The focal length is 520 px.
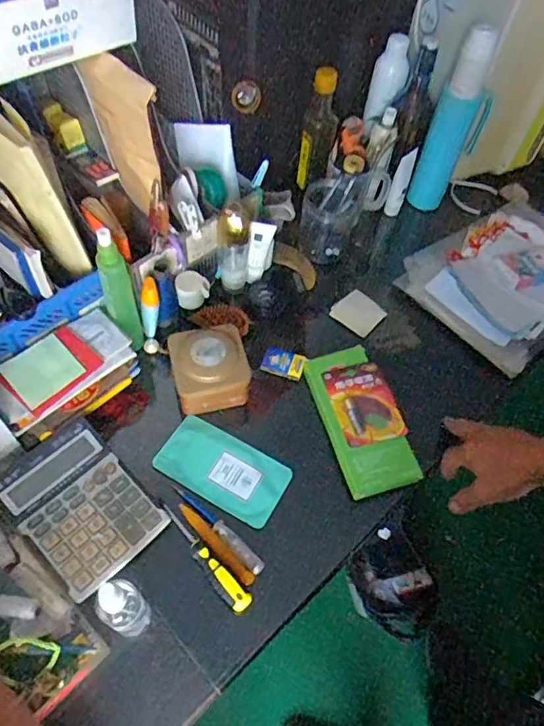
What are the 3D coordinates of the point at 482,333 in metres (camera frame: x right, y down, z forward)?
(0.314, -0.045, 0.780)

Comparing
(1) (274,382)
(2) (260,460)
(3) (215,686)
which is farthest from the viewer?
(1) (274,382)

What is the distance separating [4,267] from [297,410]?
1.409ft

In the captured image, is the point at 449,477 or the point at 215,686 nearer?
the point at 215,686

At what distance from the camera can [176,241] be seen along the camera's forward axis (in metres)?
0.728

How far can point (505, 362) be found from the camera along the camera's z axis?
78.2 centimetres

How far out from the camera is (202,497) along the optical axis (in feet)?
2.148

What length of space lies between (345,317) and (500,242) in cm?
30.6

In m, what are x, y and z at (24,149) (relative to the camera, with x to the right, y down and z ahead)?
(-0.251, -0.216, 0.530)

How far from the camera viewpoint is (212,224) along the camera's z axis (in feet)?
2.432

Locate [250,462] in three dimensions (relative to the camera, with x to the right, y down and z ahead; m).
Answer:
(-0.028, 0.130, 0.683)

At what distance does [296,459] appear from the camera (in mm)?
692

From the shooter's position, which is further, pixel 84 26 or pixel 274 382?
pixel 274 382

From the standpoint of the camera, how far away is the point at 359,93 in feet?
2.859

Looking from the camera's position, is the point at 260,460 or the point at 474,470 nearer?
the point at 474,470

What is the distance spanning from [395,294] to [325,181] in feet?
0.724

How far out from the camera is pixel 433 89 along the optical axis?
876mm

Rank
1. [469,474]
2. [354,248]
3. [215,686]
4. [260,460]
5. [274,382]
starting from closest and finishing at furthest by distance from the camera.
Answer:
[215,686]
[469,474]
[260,460]
[274,382]
[354,248]

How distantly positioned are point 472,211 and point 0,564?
0.932m

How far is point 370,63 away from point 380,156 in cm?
14.7

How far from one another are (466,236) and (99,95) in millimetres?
612

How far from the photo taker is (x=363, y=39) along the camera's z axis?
0.818 meters

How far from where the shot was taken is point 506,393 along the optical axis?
0.800m
